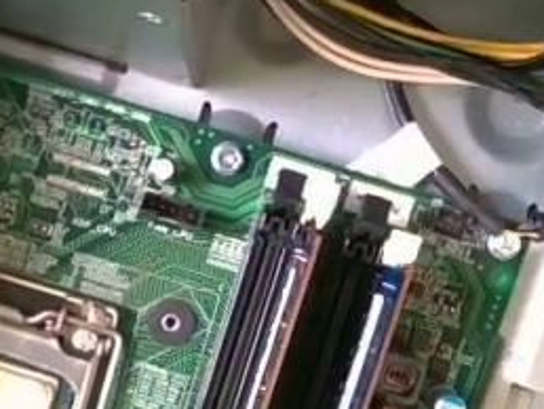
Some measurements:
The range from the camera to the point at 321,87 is 222 mm.
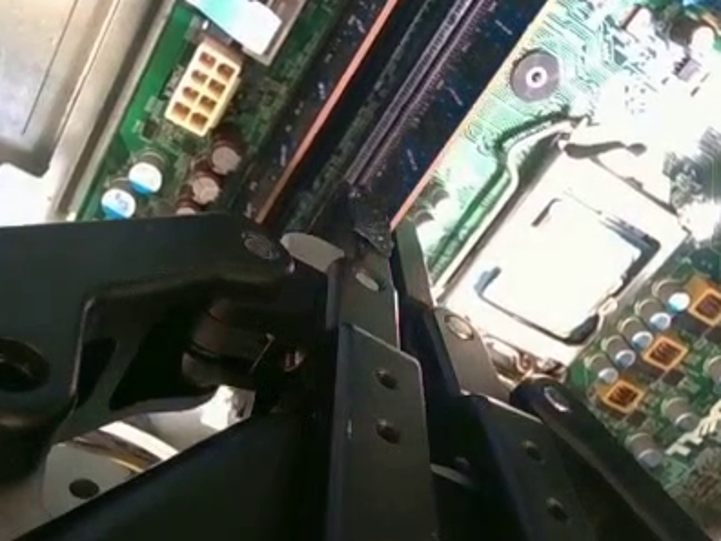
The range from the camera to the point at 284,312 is 110 mm.
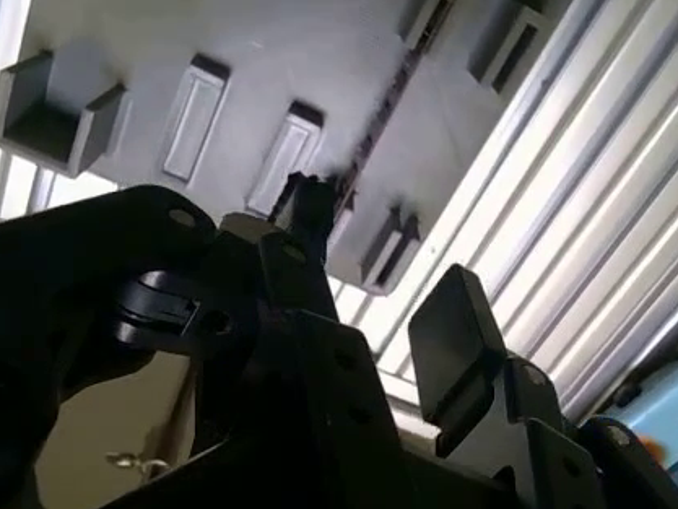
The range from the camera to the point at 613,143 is 309 mm.
